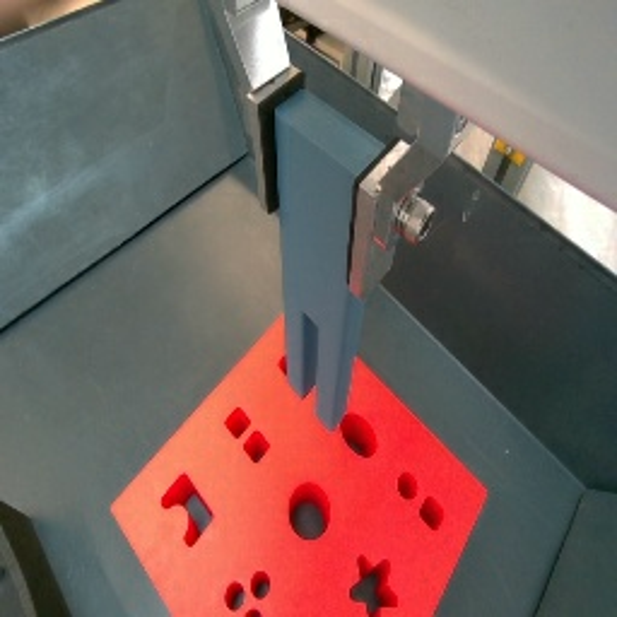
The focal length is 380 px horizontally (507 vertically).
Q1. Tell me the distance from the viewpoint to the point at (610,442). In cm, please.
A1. It's 34.7 cm away.

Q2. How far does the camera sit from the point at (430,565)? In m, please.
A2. I'd say 0.297 m.

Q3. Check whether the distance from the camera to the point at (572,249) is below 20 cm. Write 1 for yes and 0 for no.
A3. 0

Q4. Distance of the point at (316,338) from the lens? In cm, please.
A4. 20.1 cm.

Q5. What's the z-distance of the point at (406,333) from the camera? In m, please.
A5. 0.455 m.

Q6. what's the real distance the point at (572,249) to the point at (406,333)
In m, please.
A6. Approximately 0.184 m.

